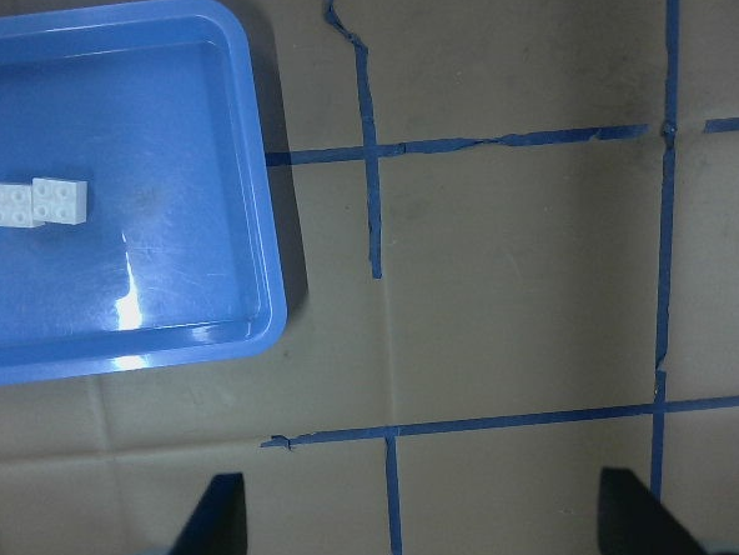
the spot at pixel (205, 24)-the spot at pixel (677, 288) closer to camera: The spot at pixel (205, 24)
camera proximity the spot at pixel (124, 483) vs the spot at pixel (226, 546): The spot at pixel (226, 546)
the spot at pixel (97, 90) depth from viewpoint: 44 cm
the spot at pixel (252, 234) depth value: 46 cm
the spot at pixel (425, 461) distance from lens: 52 cm
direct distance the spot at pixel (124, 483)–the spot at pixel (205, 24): 39 cm
